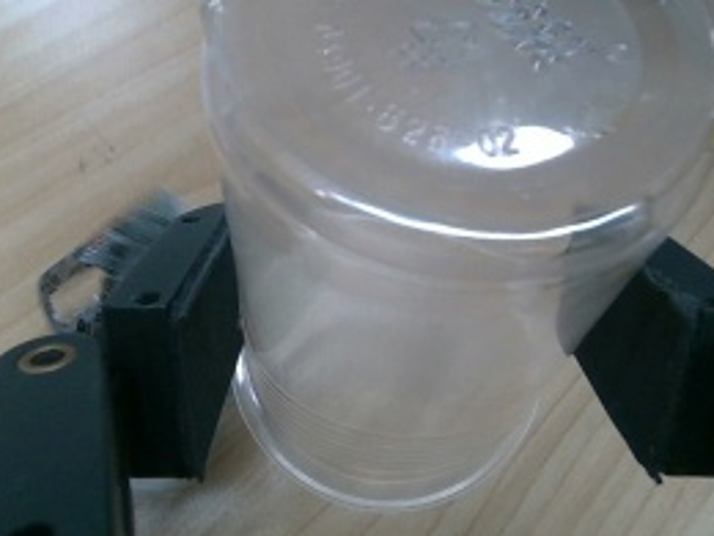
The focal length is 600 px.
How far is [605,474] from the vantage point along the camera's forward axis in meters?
0.165

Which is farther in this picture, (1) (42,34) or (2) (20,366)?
(1) (42,34)

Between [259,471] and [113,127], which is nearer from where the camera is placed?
[259,471]

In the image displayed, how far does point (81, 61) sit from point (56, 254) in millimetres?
81

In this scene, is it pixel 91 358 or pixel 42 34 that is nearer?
pixel 91 358

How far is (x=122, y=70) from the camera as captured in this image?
22.2cm

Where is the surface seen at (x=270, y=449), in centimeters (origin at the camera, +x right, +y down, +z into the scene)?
(-2.3, 4.8, 16.1)

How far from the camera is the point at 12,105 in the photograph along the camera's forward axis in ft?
0.699

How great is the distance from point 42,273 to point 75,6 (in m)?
0.118

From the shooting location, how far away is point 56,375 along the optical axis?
2.76 inches

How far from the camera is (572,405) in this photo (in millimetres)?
173

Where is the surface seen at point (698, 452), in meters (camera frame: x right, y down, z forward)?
(0.047, 0.025, 0.081)

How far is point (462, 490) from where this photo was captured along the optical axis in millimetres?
162

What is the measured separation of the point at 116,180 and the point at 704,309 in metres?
0.181

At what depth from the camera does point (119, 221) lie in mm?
194

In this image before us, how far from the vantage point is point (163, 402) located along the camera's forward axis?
7.9 centimetres

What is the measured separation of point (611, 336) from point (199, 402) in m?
0.063
